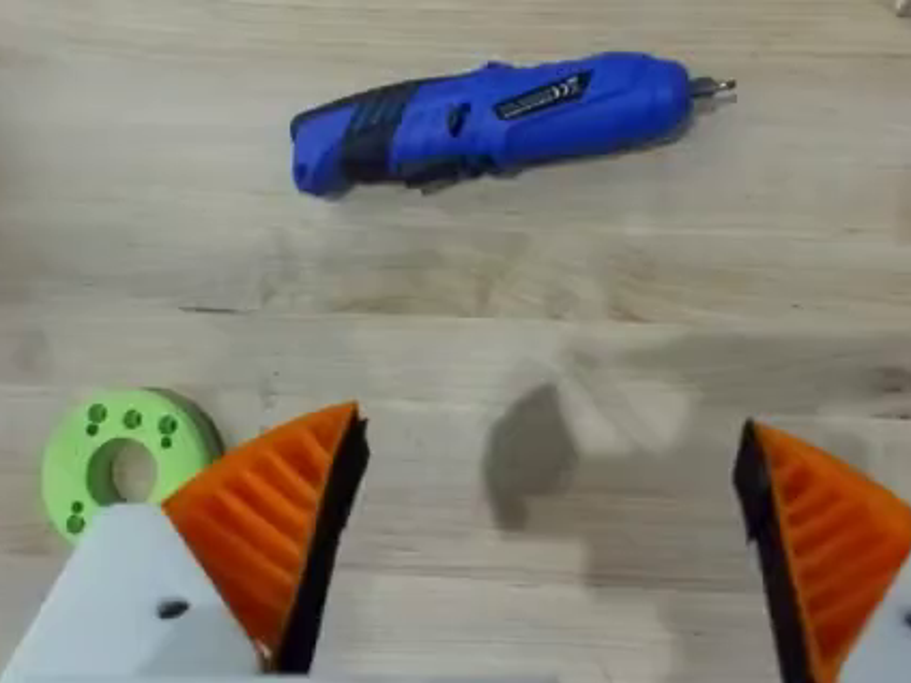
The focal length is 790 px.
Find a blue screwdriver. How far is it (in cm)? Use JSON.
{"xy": [486, 119], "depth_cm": 38.6}
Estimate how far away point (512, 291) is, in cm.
42.1
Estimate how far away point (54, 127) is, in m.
0.443
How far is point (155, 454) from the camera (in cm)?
40.5
